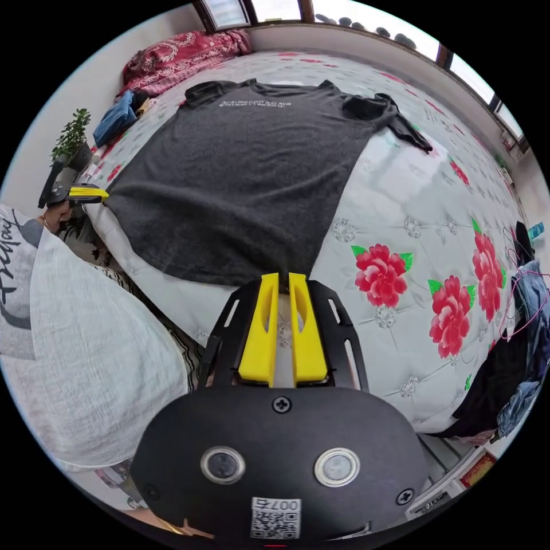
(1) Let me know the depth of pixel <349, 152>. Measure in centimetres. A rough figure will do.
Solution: It's about 19 centimetres away.
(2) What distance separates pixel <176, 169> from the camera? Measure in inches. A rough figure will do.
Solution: About 8 inches.
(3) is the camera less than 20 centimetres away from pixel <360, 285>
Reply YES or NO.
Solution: YES
